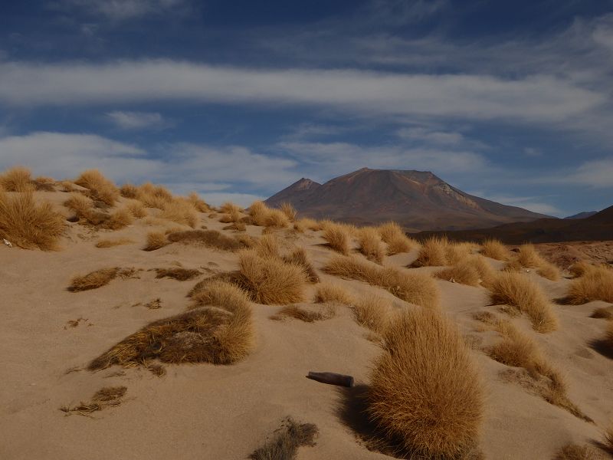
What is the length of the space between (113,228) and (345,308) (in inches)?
268

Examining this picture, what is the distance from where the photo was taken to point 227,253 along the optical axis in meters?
9.45

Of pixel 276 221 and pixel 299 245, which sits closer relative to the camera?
pixel 299 245

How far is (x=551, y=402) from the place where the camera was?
15.2ft

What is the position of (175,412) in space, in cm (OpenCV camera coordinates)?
(-110, 153, 370)

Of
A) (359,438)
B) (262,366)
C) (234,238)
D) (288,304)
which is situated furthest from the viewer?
(234,238)

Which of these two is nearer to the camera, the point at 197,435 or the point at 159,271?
the point at 197,435

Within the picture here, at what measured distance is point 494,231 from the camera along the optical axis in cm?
3584

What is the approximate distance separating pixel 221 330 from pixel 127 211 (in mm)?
8292

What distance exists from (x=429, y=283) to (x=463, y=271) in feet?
8.19

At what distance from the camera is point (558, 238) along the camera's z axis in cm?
2895

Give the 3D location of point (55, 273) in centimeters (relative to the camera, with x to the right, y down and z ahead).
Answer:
(-411, 71, 719)

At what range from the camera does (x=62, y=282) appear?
6816 millimetres

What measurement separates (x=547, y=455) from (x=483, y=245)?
1407 centimetres

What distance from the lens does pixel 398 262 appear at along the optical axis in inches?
505

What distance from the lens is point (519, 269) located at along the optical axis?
13250mm

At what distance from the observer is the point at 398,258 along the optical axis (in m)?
13.1

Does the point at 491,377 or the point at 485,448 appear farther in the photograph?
the point at 491,377

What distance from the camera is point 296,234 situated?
13719 millimetres

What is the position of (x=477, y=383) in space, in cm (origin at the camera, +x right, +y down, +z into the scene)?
(137, 122, 350)

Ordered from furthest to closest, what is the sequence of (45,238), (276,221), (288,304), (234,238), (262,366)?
(276,221), (234,238), (45,238), (288,304), (262,366)

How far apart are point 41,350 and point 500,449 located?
4.60 metres

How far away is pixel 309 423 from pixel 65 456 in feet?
5.73
